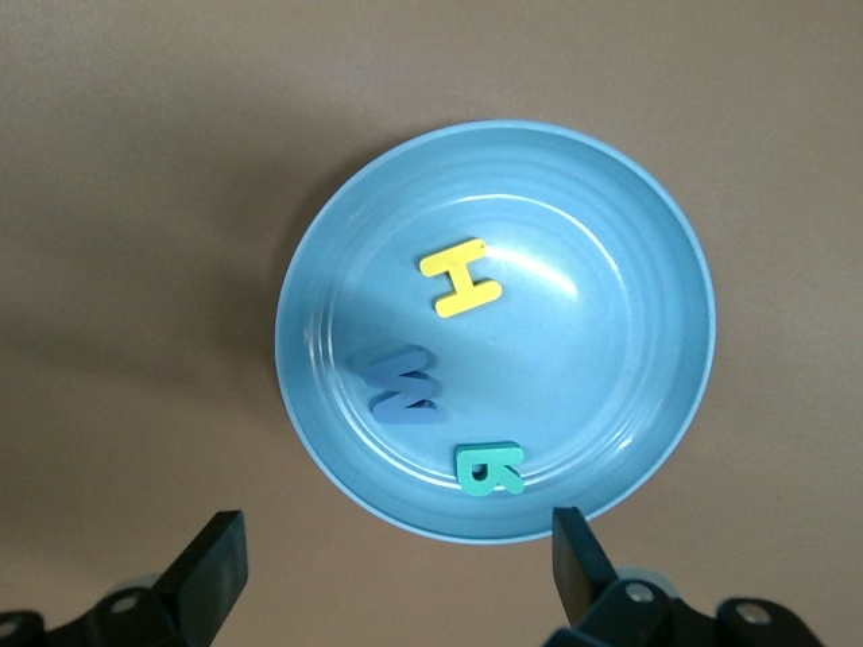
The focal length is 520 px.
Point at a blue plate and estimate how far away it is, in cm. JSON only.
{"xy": [502, 403], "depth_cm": 26.0}
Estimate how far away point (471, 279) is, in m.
0.243
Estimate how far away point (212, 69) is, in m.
0.220
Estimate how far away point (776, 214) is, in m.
0.247
